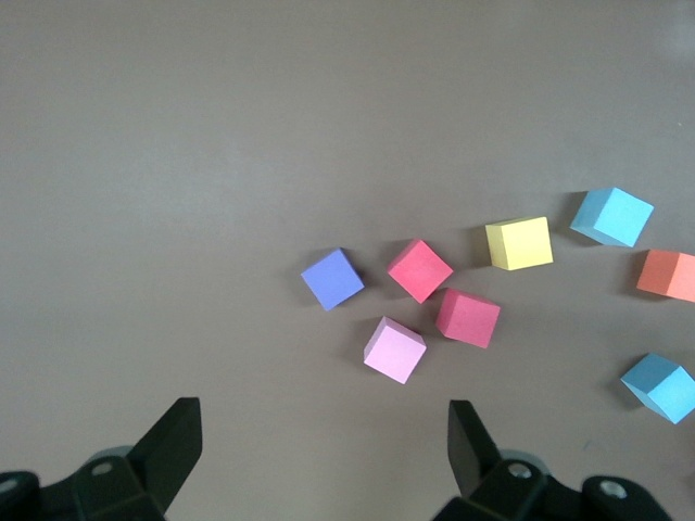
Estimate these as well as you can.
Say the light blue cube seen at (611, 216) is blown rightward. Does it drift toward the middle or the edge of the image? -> the edge
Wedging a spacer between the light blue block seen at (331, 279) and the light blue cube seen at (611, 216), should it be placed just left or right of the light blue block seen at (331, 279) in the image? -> right
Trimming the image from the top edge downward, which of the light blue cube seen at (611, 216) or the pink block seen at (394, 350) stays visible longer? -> the pink block
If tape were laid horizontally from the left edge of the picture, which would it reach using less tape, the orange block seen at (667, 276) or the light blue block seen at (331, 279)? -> the light blue block
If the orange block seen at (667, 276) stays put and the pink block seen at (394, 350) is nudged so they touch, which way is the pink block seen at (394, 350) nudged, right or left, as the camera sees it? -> right
